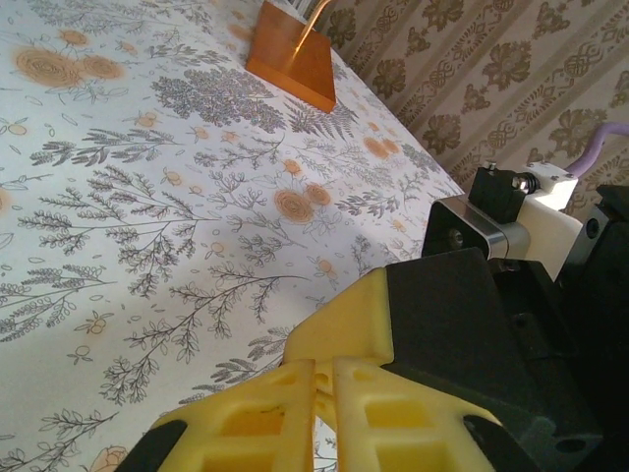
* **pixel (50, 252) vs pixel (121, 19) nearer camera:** Pixel (50, 252)
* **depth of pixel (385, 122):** 59.5 centimetres
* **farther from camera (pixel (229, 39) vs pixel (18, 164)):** Pixel (229, 39)
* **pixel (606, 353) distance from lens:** 9.0 centimetres
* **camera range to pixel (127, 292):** 22.2 centimetres
